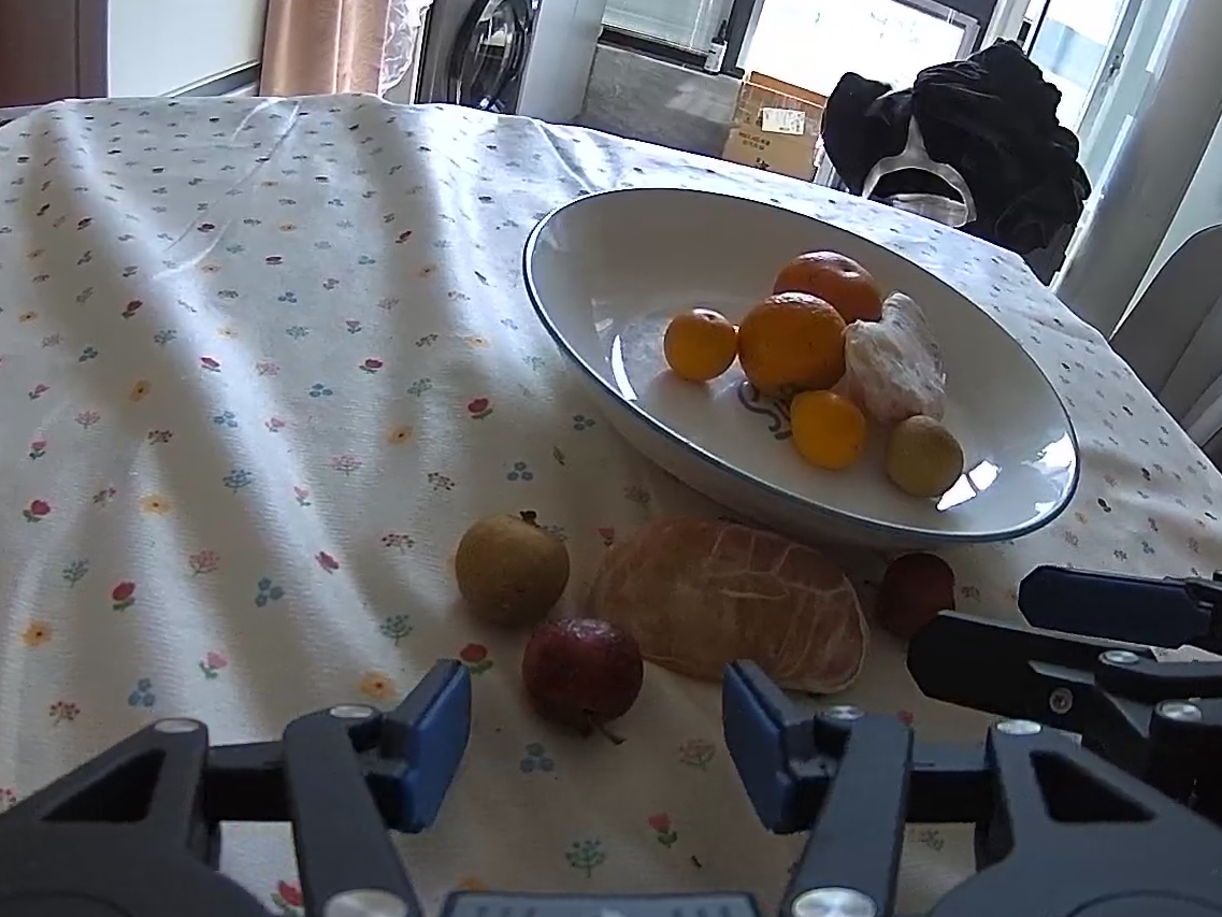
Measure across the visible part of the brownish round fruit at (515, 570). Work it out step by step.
Real size ≈ 2.7 cm
Endpoints: (457, 584), (569, 559)
Apparent size = √((569 − 457)² + (584 − 559)²) = 115 px
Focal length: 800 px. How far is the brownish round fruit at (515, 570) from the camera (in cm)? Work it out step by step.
Depth = focal length × real size ÷ apparent size = 800 × 2.7 ÷ 115 = 18.8 cm
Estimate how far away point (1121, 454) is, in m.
0.33
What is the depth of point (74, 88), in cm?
72.1
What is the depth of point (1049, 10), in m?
1.63
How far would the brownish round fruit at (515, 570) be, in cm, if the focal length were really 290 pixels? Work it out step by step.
Depth = focal length × real size ÷ apparent size = 290 × 2.7 ÷ 115 = 6.8 cm
